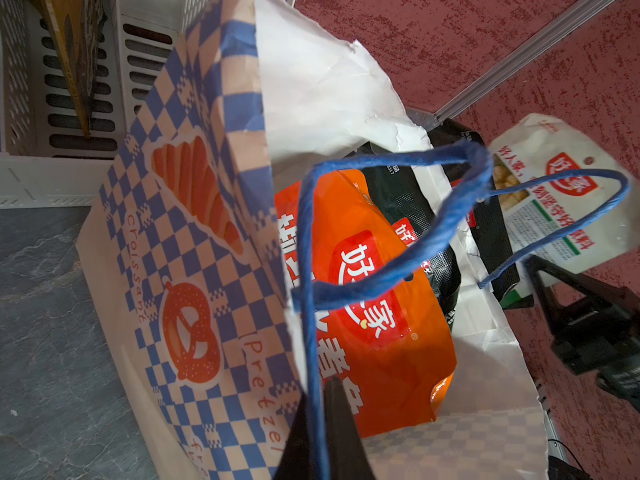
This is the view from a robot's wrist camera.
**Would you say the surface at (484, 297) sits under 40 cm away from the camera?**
Yes.

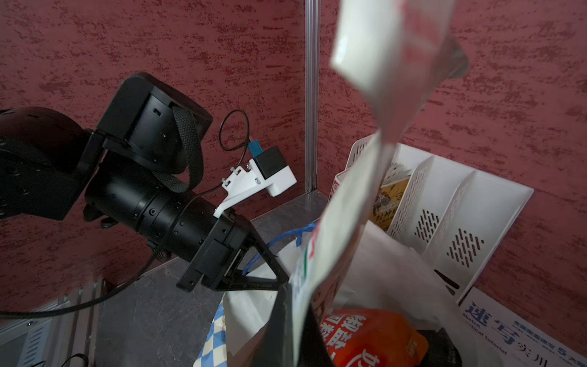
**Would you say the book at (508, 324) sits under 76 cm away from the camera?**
Yes.

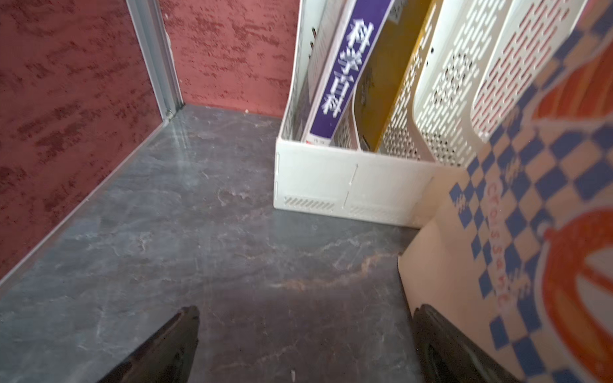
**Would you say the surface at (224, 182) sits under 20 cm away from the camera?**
No.

